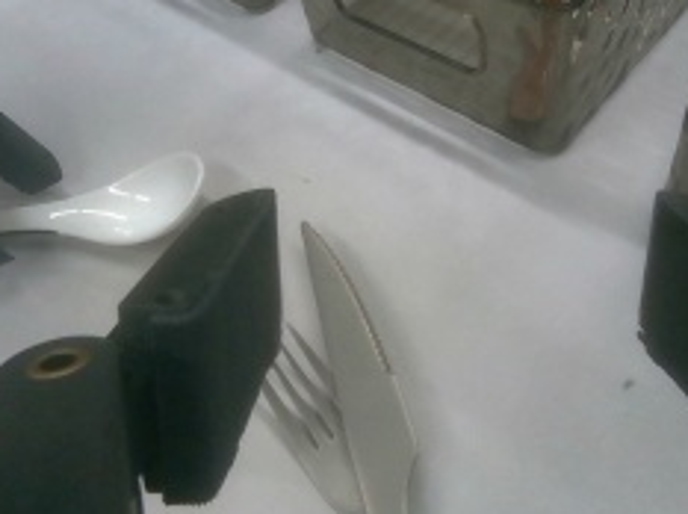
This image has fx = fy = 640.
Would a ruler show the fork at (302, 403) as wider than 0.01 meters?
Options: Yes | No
Yes
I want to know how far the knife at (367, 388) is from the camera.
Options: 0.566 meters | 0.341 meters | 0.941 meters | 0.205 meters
0.205 meters
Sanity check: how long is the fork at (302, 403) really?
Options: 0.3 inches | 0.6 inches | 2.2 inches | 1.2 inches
2.2 inches
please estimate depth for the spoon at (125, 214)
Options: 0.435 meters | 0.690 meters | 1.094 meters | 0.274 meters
0.274 meters
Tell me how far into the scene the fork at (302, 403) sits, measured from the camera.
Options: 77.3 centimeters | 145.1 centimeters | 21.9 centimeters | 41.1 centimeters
21.9 centimeters
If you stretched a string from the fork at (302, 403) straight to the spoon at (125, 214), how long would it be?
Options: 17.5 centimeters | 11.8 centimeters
11.8 centimeters
